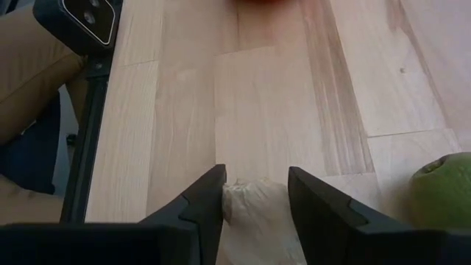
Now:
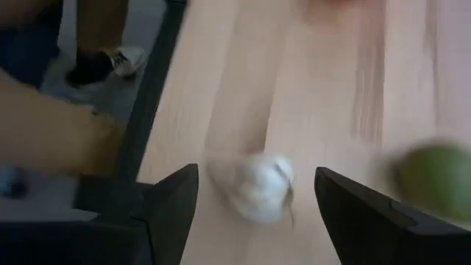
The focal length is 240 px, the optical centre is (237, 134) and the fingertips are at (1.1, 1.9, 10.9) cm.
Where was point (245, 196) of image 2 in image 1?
out of view
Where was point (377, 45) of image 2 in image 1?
[331, 44]
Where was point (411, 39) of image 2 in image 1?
[372, 26]
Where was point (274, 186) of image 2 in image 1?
out of view
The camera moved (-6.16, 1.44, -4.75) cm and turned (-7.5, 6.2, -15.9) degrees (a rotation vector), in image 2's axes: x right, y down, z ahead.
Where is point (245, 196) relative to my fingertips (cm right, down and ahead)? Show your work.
Match in image 1: out of view, so can't triangulate
Depth ≈ 15.1 cm
Right of the camera = (x - centre x) * depth / focal length = (245 - 237) * 15.1 / 240 = 0.5 cm
Down from the camera = (y - centre y) * depth / focal length = (196 - 134) * 15.1 / 240 = 3.9 cm
Offset = (right, down, depth) - fingertips = (0.5, 3.9, 15.1) - (1.1, 1.9, 10.9) = (-0.6, 2.0, 4.2) cm
Between the fingers? no
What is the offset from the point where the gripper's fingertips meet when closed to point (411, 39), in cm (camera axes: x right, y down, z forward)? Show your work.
Match in image 1: (372, 26)
Lens distortion: small
Without the rotation = (372, 26) rotated by (7.5, -6.2, 15.9) degrees = (374, 33)
Shift in x = 374 - 411 = -37 px
Pixels from centre = 374 - 237 = 137 px
Depth = (focal length * move right - pixels from centre * move ahead) / shift = (240 * (-6.16) - 137 * (-4.75)) / (-37) = (-1478.4 - (-650.75)) / (-37) = -827.65 / (-37) = 22.4 cm
Right of the camera ≈ 16.6 cm
Down from the camera ≈ -9.0 cm
Offset = (right, down, depth) - fingertips = (16.6, -9.0, 22.4) - (1.1, 1.9, 10.9) = (15.5, -10.9, 11.5) cm
Between the fingers? no
